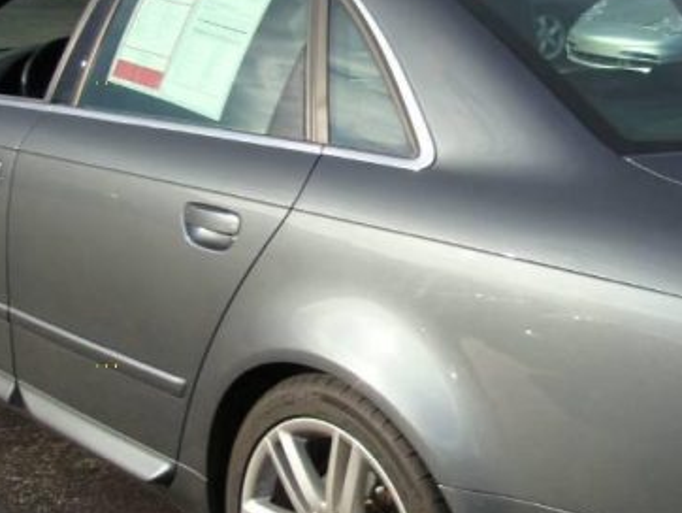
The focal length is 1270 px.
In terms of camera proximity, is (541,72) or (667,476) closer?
(667,476)

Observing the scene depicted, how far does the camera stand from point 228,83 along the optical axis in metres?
2.98

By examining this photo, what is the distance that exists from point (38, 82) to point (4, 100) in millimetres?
342

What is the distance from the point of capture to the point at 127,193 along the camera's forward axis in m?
2.99

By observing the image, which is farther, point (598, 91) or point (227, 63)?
point (227, 63)

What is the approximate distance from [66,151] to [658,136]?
1.52 metres

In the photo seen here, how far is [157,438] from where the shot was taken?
2.97m

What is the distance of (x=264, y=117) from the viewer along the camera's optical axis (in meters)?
2.86

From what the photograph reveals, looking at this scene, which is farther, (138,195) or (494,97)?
(138,195)

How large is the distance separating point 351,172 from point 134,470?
969mm

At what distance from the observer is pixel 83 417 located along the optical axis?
10.6ft

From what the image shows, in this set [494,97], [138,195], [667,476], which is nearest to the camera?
[667,476]

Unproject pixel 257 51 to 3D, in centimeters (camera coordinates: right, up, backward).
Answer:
(-19, 47, -296)

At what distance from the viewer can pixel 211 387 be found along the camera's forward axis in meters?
2.74

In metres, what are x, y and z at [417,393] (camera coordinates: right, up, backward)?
(0.14, -0.24, -2.26)

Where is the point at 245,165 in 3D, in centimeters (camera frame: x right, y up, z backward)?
(-20, 20, -276)

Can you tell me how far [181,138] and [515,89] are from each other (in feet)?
2.93

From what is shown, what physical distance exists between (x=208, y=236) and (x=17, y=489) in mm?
1284

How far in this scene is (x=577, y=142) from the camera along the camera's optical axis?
230 cm

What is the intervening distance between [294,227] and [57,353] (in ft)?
3.20

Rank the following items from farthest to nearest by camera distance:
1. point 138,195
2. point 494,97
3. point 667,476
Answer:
point 138,195 > point 494,97 > point 667,476

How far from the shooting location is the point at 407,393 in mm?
2267

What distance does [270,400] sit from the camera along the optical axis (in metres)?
2.60
